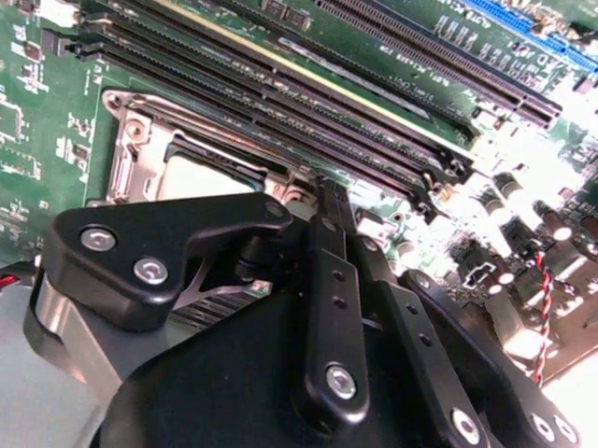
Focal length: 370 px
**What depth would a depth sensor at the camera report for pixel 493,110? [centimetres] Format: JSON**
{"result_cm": 13.3}

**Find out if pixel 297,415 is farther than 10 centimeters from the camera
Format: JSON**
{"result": false}

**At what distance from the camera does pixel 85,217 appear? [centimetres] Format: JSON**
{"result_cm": 7.6}

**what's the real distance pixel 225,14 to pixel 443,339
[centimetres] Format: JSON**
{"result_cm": 11.5}

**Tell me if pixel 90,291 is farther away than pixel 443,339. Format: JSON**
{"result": false}

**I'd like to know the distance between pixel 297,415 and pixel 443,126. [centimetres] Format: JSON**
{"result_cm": 10.2}

